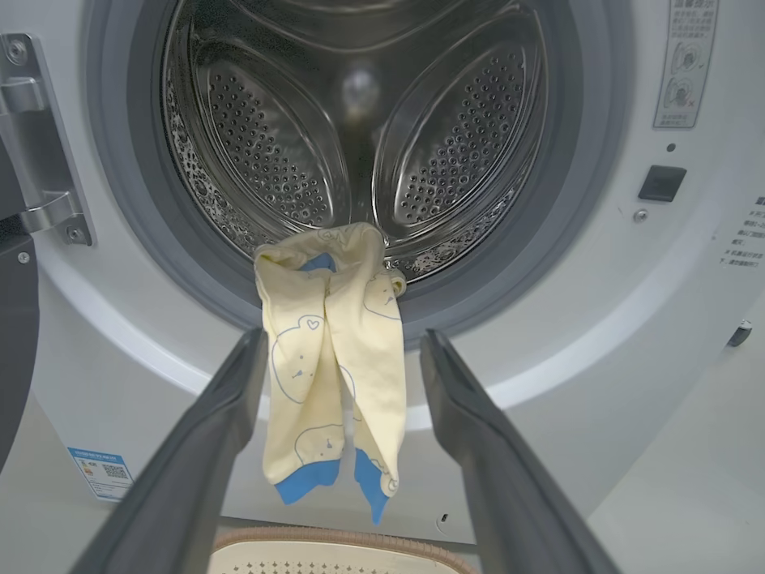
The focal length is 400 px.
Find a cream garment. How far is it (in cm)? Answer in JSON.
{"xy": [329, 289], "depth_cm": 33.7}
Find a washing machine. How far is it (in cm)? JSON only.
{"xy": [584, 148], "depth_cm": 23.4}
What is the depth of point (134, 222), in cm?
28.2
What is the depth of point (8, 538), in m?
0.455
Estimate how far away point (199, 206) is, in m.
0.372
